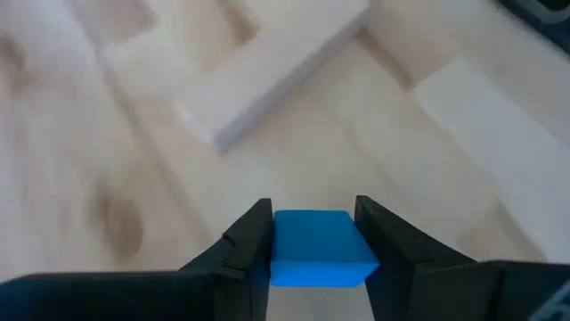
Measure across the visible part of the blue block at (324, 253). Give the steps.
Real span ≈ 2.6 cm
Edge pixels: (324, 286), (325, 210)
Span in the image = √((325 − 324)² + (286 − 210)²) = 76 px
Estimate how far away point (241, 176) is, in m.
0.140
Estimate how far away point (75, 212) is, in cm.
13.2
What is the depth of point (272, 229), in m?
0.098
